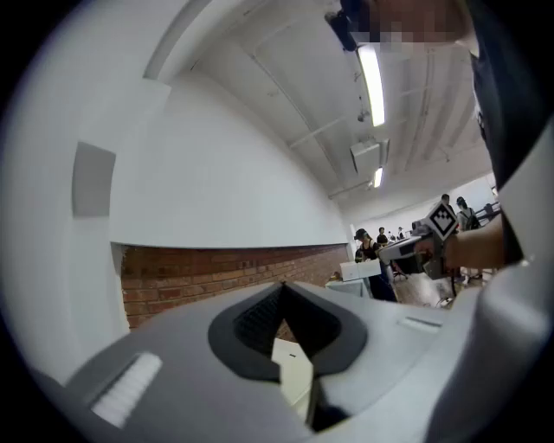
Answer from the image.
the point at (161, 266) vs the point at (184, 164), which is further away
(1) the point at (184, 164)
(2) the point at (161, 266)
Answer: 1
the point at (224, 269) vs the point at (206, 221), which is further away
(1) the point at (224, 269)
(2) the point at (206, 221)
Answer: 1
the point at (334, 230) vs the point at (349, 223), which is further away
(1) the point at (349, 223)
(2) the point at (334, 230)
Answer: 1
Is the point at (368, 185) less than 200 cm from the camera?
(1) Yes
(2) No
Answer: 2
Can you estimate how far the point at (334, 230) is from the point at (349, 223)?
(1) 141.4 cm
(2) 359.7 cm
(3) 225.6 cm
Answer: 3
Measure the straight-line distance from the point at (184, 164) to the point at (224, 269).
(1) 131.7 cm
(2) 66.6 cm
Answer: 2
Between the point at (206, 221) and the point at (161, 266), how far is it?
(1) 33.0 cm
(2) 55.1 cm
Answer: 1
